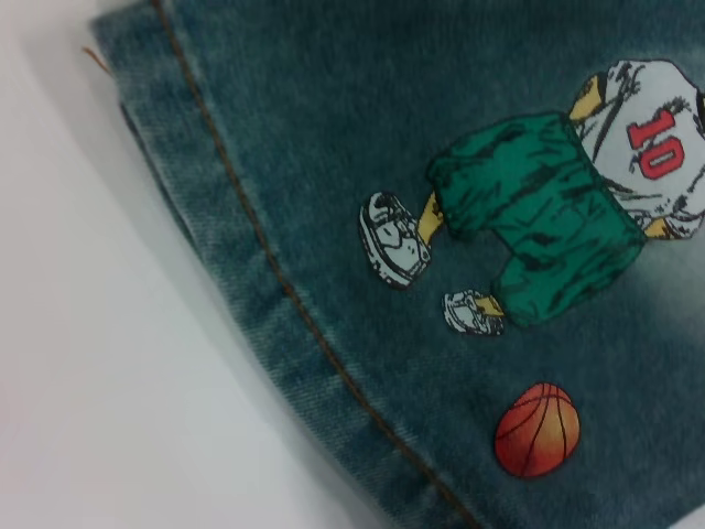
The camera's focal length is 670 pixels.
> From where this photo was taken, how far away is the spot at pixel (293, 381)? [m] Leave out the unit.
0.168
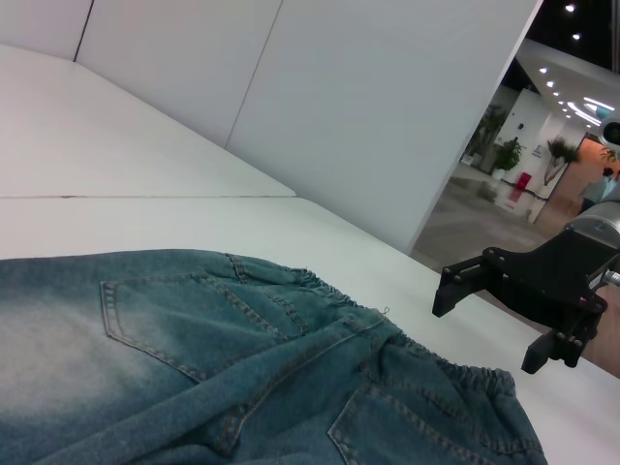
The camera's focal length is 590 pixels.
> From where this photo was taken, how far away is the spot at pixel (254, 62)? [m] Leave out the unit.
1.013
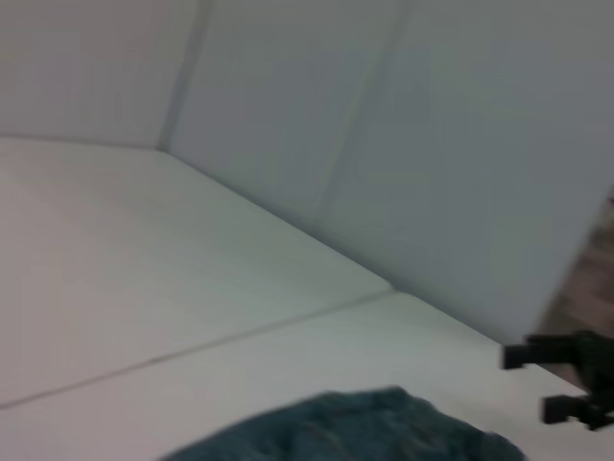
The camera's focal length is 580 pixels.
> From where this photo was taken, how far away is the spot at pixel (367, 191)? [m] Leave out the unit.
0.923
